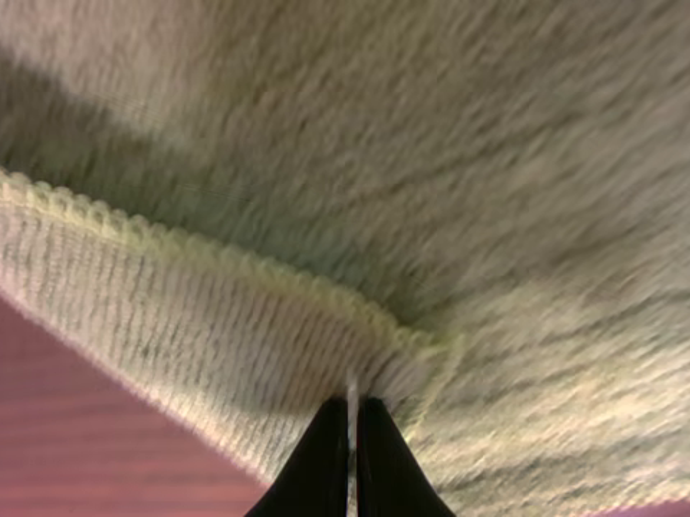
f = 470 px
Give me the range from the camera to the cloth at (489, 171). 7.2 cm.
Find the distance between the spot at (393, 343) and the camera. 8.6 cm.
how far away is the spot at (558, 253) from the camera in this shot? 7.6 cm.
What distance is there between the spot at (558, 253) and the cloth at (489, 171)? 1.8 cm.
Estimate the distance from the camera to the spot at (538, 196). 7.3 cm.
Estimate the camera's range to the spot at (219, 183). 8.0 cm.
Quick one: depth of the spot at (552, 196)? 7.2 cm.
